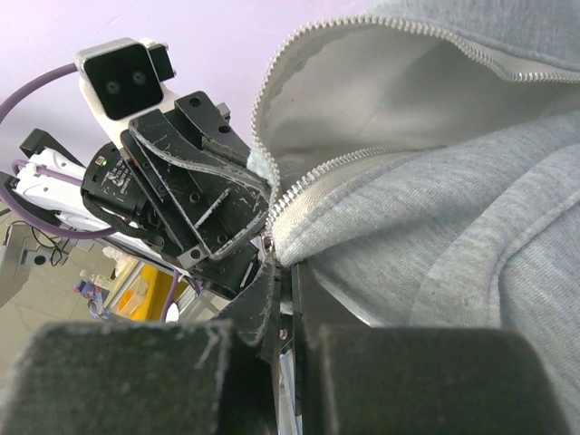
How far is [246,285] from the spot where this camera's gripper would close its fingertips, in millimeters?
332

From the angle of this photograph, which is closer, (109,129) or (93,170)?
(109,129)

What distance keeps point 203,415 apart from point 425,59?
0.580 ft

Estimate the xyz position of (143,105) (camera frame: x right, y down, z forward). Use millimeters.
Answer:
(-103, -80, 245)

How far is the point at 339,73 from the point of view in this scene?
157 mm

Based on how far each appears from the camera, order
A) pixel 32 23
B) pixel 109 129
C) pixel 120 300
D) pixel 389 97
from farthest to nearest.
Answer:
pixel 120 300 > pixel 32 23 > pixel 109 129 > pixel 389 97

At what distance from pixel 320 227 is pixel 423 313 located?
0.159 ft

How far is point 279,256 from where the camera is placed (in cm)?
12.6

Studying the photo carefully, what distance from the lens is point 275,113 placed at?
0.15 metres

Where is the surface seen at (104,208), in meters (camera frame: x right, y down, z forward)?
(-0.160, -0.010, 0.300)

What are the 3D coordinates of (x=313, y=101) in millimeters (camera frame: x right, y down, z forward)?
(10, -54, 159)

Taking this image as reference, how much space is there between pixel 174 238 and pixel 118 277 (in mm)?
2220

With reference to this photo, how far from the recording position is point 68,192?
39.0cm

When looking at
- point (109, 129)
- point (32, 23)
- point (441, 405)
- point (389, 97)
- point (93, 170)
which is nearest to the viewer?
point (441, 405)

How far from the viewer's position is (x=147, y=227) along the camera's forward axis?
0.31m

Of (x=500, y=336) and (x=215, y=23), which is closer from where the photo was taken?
(x=500, y=336)

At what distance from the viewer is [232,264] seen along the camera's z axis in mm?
460

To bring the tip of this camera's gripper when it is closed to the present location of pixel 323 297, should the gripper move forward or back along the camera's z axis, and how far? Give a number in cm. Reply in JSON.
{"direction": "back", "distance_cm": 5.3}

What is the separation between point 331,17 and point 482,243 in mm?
633

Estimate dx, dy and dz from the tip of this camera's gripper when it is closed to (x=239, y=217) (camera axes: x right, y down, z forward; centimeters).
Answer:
(-2.6, -1.9, 3.9)

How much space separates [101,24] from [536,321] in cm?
71.4

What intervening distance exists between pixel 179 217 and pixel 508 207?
0.584 ft

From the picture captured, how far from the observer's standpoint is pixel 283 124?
0.508ft

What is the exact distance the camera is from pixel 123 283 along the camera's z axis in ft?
7.13

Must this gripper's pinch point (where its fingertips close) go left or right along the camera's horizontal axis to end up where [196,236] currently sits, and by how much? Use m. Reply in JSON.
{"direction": "left", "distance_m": 0.058}

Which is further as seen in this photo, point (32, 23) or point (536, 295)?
point (32, 23)

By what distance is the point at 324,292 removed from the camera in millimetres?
100
